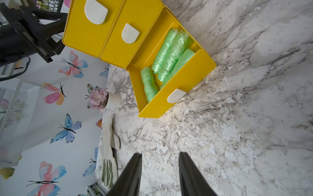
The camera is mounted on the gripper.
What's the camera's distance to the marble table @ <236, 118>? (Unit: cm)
The camera is 17.4cm from the marble table @ <236, 118>.
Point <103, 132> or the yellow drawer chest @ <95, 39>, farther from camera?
Point <103, 132> is further away.
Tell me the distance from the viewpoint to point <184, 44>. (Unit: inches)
Its depth is about 9.5in.
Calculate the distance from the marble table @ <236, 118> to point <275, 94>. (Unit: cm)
About 5.5cm, straight-line.
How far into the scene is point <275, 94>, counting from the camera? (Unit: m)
It's 0.148m away.
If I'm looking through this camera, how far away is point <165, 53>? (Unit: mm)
279mm.
